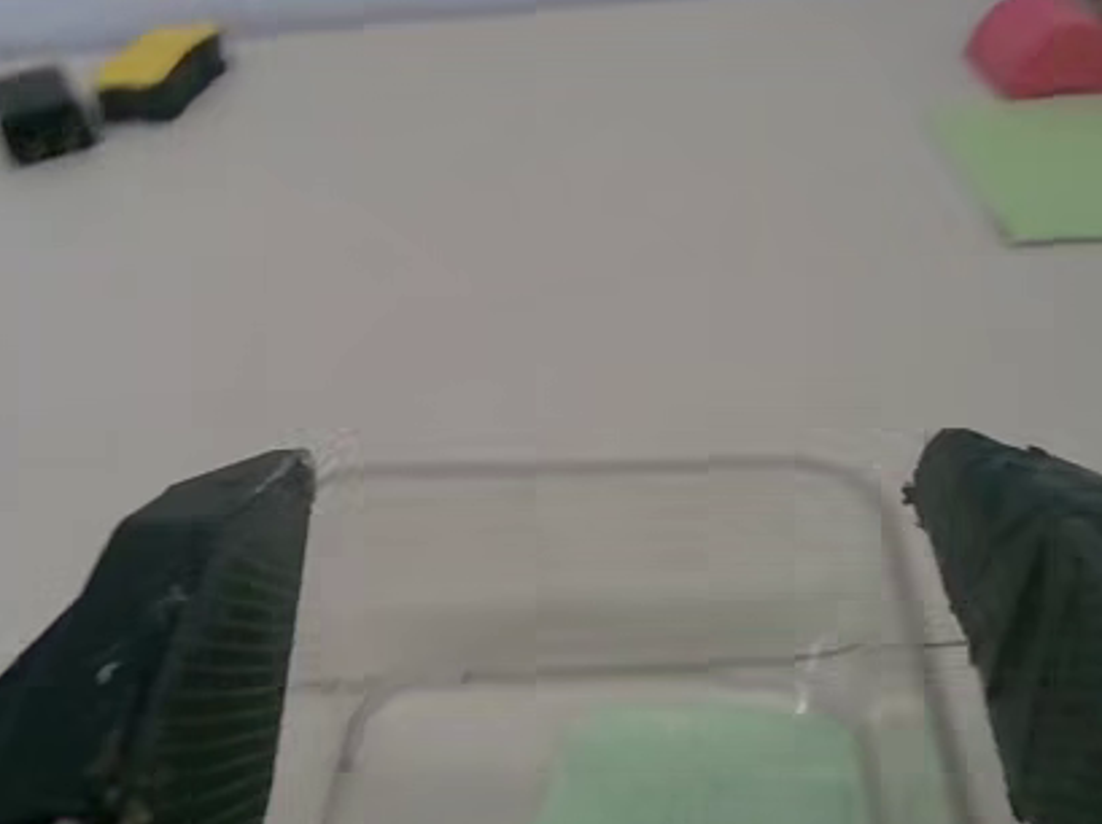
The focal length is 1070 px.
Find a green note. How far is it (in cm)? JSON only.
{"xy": [688, 787], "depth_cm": 18.7}
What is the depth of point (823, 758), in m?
0.19
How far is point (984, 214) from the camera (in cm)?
34.9
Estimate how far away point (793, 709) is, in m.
0.20
